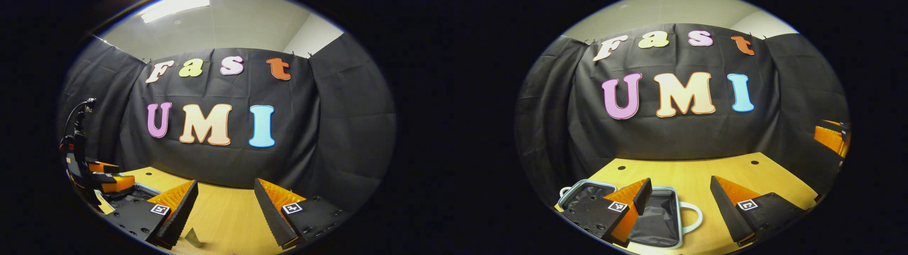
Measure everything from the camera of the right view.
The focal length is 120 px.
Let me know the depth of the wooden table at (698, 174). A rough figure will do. The wooden table at (698, 174) sits about 0.53 metres away.
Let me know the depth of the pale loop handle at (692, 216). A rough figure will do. It's roughly 0.27 metres from the lens.
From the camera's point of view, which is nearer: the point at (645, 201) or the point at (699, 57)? That's the point at (645, 201).
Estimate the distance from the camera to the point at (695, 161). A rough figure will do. Its depth is about 0.68 metres.
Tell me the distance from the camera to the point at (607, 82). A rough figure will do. 0.57 metres, roughly.
